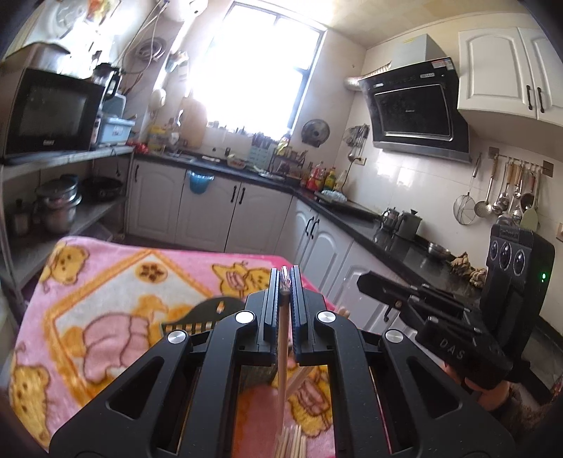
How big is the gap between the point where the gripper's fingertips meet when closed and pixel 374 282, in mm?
78

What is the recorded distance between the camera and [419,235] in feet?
3.789

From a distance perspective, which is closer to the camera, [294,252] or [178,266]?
[178,266]

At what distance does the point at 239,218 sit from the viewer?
5.338ft

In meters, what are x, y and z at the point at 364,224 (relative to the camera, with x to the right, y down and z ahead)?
(0.458, -0.002, 1.130)

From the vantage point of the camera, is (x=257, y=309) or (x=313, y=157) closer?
(x=257, y=309)

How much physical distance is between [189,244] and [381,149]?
1743 mm

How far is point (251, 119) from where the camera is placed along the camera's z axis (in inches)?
78.36

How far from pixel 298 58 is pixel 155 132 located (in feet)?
5.567

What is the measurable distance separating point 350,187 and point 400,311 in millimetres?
1908

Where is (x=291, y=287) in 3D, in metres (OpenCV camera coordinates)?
(0.005, 0.030, 0.100)

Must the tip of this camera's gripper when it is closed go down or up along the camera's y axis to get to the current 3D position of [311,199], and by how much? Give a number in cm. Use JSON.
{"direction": "up", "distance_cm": 19.7}

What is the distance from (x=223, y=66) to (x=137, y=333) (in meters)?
2.328

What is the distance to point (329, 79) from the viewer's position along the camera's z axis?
1.944 meters

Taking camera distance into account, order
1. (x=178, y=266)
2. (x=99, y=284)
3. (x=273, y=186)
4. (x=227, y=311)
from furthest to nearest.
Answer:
(x=273, y=186) → (x=178, y=266) → (x=99, y=284) → (x=227, y=311)

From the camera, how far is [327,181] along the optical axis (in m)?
1.957

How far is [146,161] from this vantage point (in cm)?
128.3

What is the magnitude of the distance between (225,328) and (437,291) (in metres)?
0.187

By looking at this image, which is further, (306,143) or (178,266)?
(306,143)

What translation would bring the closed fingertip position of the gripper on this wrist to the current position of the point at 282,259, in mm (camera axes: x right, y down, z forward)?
(5, 97, 702)

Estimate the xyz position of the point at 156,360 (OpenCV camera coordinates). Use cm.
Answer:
(-4.1, 4.4, 5.2)

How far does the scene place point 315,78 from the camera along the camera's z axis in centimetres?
191.2

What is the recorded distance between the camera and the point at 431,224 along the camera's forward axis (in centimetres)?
107.8

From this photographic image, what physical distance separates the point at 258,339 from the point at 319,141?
2266 mm

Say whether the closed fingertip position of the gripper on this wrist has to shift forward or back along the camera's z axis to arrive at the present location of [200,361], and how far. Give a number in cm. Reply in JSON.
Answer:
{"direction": "back", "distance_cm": 6.8}

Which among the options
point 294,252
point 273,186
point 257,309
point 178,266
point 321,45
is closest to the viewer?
point 257,309

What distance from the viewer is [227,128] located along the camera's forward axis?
6.232 feet
